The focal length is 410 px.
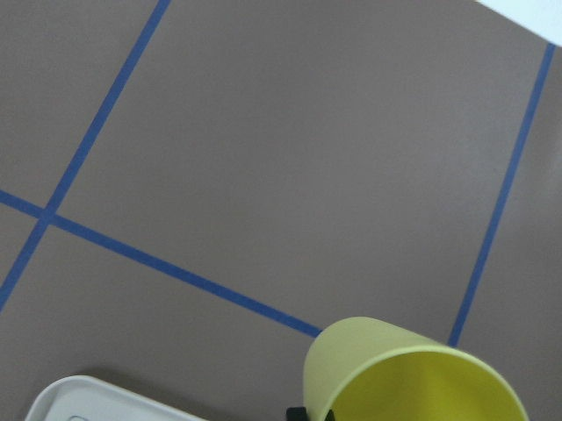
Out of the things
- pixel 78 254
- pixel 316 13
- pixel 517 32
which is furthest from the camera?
pixel 517 32

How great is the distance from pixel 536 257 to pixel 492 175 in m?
0.099

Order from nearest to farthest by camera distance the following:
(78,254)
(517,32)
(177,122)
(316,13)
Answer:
(78,254), (177,122), (316,13), (517,32)

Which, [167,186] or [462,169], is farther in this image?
[462,169]

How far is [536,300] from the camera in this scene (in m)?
0.428

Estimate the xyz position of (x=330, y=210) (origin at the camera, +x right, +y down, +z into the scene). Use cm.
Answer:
(4.9, -0.2, 40.3)

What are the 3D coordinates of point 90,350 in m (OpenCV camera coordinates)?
(-0.166, 0.119, 0.353)

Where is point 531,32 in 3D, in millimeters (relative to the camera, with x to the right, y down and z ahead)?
(288, -209, 468)

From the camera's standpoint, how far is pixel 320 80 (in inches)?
16.48

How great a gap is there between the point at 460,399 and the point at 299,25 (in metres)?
0.368

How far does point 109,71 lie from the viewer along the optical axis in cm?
38.5

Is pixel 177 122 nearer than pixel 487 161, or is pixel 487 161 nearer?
pixel 177 122

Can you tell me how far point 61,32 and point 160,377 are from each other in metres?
0.331

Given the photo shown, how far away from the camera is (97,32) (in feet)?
1.269

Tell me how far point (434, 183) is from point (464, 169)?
0.126 feet

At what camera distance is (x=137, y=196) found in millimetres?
375

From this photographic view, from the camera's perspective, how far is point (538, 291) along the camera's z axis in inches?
16.91

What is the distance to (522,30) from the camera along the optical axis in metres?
0.465

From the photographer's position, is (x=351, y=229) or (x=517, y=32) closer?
(x=351, y=229)

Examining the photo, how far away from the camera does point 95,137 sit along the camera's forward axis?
0.375 metres

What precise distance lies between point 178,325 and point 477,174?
34.0 cm

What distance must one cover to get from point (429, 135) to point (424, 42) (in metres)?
0.104

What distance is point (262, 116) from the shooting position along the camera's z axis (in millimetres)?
404
